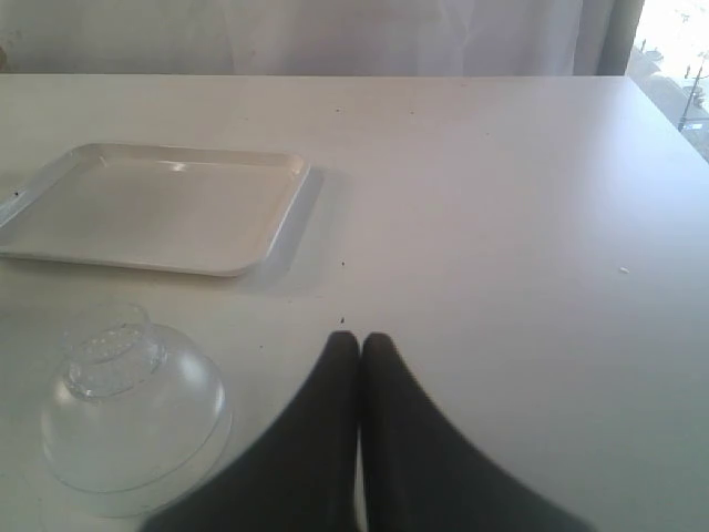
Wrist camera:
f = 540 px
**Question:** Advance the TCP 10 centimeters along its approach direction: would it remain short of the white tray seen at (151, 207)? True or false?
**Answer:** True

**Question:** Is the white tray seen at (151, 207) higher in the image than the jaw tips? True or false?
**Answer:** True

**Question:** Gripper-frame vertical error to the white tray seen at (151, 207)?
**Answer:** Down: 5.9 centimeters

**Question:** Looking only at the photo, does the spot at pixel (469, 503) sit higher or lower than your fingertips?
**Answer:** Lower

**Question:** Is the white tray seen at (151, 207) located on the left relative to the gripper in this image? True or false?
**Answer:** True

